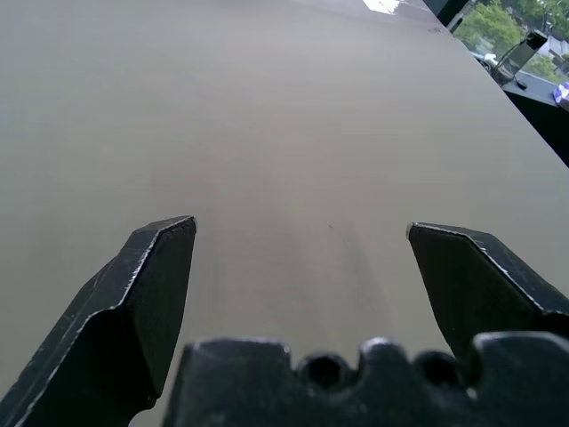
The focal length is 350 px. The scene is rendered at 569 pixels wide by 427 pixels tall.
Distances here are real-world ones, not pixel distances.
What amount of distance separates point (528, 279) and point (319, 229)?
0.100m

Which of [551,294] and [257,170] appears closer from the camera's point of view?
[551,294]

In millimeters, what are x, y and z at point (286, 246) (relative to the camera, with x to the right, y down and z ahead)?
(3, 14, 146)

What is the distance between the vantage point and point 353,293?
0.144m

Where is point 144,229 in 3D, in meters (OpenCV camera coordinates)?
(-0.030, 0.004, 0.078)

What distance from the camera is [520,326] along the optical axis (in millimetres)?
61

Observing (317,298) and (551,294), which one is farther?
(317,298)

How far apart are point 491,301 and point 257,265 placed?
0.272ft

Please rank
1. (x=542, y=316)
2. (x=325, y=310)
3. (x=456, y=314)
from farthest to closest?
(x=325, y=310), (x=456, y=314), (x=542, y=316)

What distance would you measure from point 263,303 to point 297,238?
3.7cm

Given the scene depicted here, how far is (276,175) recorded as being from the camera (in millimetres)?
170

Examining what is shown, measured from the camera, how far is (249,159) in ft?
0.558

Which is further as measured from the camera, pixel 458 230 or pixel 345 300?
pixel 345 300

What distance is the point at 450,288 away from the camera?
8.2cm

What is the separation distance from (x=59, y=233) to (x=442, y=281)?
12.1cm

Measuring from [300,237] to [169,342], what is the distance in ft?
0.280

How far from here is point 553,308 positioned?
0.058 m

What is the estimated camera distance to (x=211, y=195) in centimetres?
14.8

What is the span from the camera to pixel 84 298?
61 mm

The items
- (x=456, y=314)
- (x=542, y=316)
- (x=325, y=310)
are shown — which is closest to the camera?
(x=542, y=316)

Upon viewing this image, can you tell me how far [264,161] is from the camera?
6.82 inches

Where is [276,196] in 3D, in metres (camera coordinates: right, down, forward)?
(-0.001, -0.008, 0.163)

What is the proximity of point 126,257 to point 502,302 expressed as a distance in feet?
0.236
